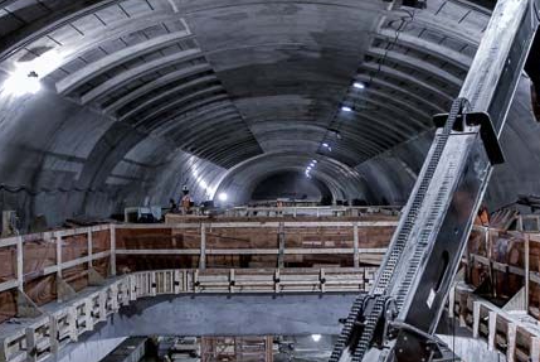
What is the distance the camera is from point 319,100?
73.2 ft

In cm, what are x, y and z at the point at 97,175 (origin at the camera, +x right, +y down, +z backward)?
(-555, -15, -2053)

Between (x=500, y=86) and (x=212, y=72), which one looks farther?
(x=212, y=72)

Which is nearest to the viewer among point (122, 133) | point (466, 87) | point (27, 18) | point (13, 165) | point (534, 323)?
point (466, 87)

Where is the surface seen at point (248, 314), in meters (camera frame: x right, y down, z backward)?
(-0.43, 2.74, -12.80)

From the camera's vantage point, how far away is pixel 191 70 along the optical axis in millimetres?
16923

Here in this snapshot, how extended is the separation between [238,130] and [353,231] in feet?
53.7

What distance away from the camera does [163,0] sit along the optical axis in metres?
12.1

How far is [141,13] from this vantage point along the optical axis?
41.2 feet

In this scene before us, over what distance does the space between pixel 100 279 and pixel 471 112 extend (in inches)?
340

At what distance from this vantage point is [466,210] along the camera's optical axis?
4.21m

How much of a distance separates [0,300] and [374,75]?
1228 cm

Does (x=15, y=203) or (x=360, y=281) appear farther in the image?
(x=15, y=203)

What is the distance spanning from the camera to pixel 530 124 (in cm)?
1437

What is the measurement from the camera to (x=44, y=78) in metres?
13.5

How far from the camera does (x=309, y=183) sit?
59.1 metres

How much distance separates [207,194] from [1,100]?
26.3m

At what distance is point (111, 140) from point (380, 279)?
1674 centimetres

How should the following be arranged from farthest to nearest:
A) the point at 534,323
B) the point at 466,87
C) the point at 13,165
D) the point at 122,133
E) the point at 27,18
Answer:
the point at 122,133 > the point at 13,165 > the point at 27,18 > the point at 534,323 > the point at 466,87

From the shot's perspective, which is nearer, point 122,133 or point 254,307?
point 254,307

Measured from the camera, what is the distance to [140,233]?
42.1ft

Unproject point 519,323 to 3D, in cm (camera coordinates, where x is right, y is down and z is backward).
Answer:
(316, 180, -775)

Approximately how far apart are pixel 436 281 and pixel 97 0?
29.9 ft
